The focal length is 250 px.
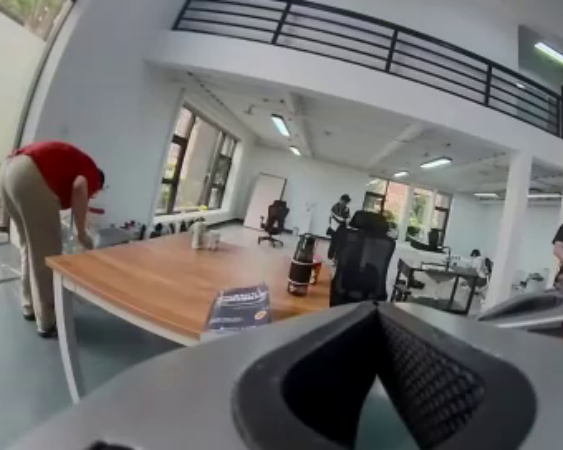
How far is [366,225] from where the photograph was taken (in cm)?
219.2

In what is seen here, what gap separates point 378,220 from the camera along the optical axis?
7.081ft

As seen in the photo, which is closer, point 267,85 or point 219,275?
point 219,275

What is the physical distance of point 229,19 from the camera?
9.632ft

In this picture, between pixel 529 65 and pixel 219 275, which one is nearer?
pixel 219 275

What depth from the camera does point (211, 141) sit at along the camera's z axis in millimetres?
6360

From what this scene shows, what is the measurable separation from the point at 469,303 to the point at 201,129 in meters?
6.164

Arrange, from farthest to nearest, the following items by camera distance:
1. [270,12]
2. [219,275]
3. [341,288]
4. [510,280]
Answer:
[270,12]
[510,280]
[341,288]
[219,275]

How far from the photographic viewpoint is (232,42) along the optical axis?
275.2 cm

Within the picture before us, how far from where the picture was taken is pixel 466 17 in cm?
224.2

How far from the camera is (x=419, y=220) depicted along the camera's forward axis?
582.2 cm

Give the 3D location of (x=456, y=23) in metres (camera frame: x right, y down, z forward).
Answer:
(2.369, -2.992, 2.312)

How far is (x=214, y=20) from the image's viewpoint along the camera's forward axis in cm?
297.1

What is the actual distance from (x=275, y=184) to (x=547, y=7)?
7805mm

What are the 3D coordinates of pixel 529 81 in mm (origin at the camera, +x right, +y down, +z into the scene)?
(3566, -2106, 2095)

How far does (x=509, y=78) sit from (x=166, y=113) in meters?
5.512

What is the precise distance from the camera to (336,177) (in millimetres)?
6935

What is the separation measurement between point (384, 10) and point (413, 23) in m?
0.461

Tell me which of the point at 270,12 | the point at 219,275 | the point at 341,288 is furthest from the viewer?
the point at 270,12

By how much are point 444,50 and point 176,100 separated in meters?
4.351

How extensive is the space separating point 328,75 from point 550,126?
3674 millimetres

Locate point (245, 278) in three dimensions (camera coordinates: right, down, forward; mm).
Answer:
(-163, 241, 1186)

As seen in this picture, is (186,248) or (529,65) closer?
(186,248)
